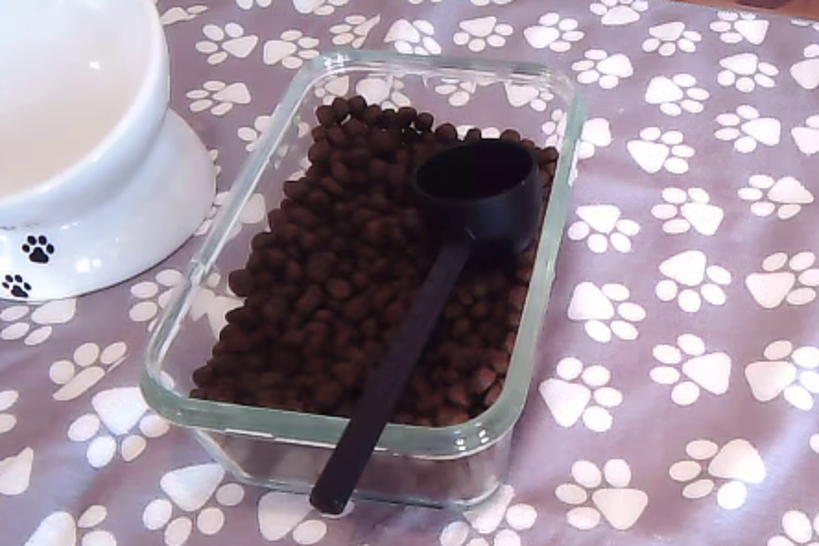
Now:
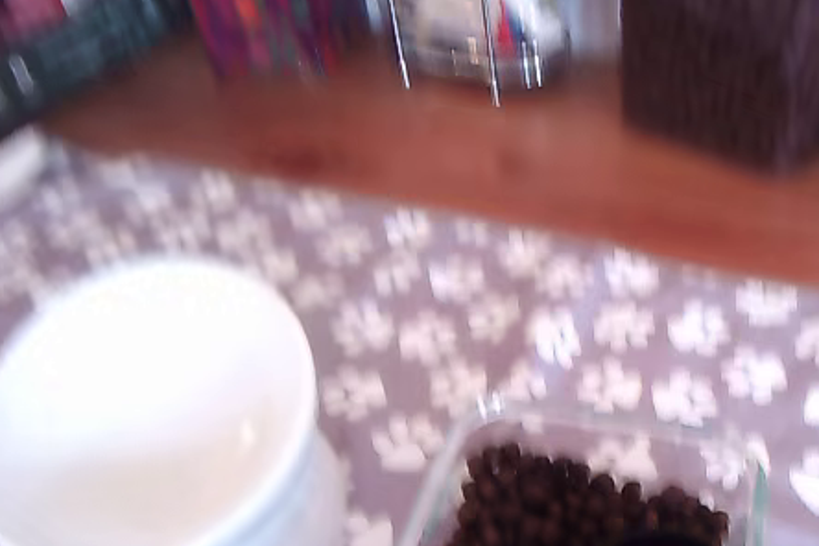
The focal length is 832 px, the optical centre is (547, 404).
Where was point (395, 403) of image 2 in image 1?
[259, 98]
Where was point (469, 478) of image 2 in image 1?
[318, 123]
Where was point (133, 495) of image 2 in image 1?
[3, 158]
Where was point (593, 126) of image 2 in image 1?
out of view
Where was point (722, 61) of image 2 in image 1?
out of view
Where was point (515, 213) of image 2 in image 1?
out of view
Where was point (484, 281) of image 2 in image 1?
out of view
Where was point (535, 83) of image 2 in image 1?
out of view
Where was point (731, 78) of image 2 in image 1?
out of view
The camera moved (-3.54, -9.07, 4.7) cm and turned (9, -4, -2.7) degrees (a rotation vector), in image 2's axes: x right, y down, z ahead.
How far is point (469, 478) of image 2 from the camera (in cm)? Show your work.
In image 1: (318, 123)
Lens distortion: small
Corrected for the turn = (318, 123) rotated by (-9, 4, 2.7) degrees = (397, 257)
Shift in y = 257 - 478 = -221 px
Pixels from centre = 257 - 404 = -147 px
Depth = (focal length · move down - pixels from centre · move ahead) / shift = (832 · (-9.07) - (-147) · 4.7) / (-221) = (-7546.24 - (-690.9)) / (-221) = -6855.34 / (-221) = 31.0 cm
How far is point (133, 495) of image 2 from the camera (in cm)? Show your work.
In image 1: (3, 158)
Lens distortion: small
Corrected for the turn = (3, 158) rotated by (-9, 4, 2.7) degrees = (107, 280)
Shift in y = 280 - 495 = -215 px
Pixels from centre = 280 - 404 = -124 px
Depth = (focal length · move down - pixels from centre · move ahead) / shift = (832 · (-9.07) - (-124) · 4.7) / (-215) = (-7546.24 - (-582.8)) / (-215) = -6963.44 / (-215) = 32.4 cm
